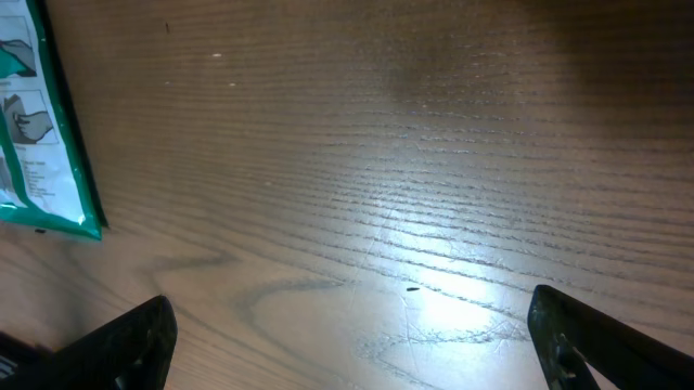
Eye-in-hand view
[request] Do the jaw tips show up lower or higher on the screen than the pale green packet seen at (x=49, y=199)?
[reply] lower
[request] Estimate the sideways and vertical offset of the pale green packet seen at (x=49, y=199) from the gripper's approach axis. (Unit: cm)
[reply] left: 23.9 centimetres, down: 5.0 centimetres
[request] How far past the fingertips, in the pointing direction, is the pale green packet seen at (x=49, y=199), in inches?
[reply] 7.1 inches
